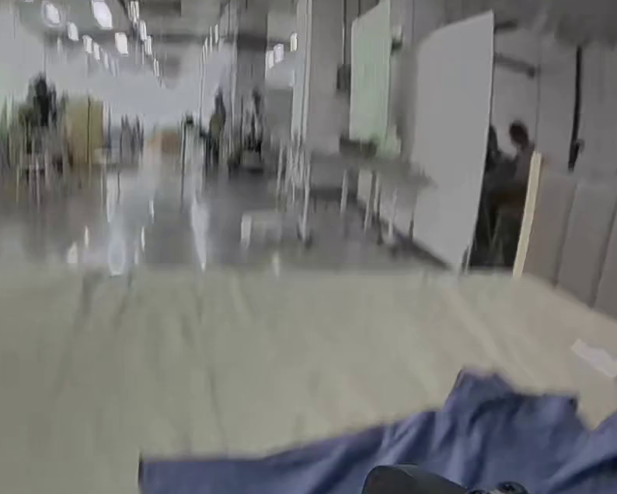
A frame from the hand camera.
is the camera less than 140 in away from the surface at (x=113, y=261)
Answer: Yes
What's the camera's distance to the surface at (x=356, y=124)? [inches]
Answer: 185.1 in
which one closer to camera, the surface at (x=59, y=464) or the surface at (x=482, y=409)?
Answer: The surface at (x=59, y=464)
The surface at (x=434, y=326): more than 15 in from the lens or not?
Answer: Yes
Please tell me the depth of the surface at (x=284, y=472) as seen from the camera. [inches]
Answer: 16.8 in
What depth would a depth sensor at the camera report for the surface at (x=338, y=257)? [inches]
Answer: 132.2 in
